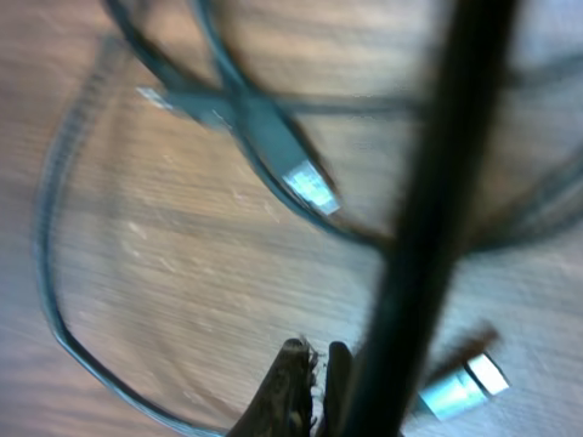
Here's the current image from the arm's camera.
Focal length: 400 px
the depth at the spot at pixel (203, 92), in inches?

5.6 inches

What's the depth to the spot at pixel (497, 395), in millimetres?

125 millimetres

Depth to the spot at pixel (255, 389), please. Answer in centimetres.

16.7 centimetres

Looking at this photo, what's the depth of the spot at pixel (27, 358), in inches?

9.1 inches

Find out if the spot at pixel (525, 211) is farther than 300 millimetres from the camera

No

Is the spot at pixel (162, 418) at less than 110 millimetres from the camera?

No

